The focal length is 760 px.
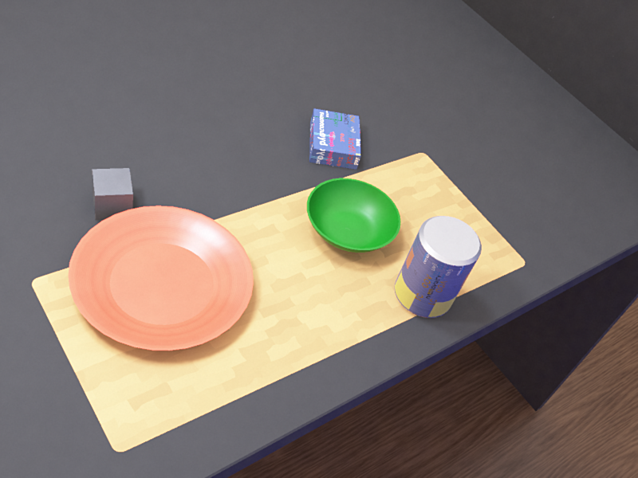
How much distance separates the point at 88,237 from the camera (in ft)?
2.86

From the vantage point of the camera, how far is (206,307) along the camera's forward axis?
0.86 m

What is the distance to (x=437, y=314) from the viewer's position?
3.004 feet

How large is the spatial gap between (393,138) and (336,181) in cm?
17.5

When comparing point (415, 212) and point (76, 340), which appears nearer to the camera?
point (76, 340)

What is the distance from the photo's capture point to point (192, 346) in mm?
805

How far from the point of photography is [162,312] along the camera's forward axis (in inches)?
33.30

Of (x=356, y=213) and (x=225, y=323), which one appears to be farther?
(x=356, y=213)

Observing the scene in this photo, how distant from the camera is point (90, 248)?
866mm

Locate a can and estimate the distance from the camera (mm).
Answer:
(437, 266), 849 mm

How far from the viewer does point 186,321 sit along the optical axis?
84.4 cm

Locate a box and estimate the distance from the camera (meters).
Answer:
(335,139), 1.060 meters

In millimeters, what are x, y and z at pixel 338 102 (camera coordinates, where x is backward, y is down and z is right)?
(-1160, -208, 30)

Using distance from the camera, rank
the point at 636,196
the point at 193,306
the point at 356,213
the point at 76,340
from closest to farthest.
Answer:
the point at 76,340 → the point at 193,306 → the point at 356,213 → the point at 636,196

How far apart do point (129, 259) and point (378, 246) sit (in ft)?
0.97

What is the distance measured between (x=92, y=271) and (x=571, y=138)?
0.78m

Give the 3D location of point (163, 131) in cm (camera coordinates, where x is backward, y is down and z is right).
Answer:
(-104.0, -14.7, -21.1)

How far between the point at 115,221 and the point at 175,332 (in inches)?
6.46

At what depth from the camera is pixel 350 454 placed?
149.0cm
